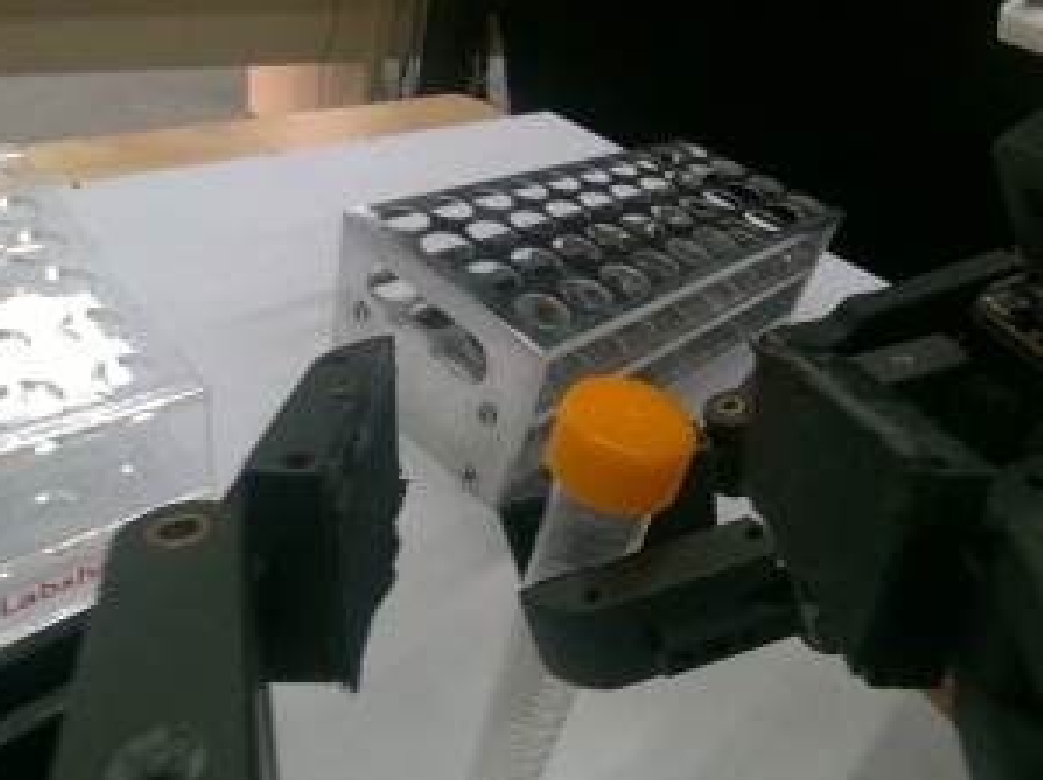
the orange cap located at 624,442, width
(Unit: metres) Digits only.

0.02

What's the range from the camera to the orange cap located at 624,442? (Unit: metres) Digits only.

0.12

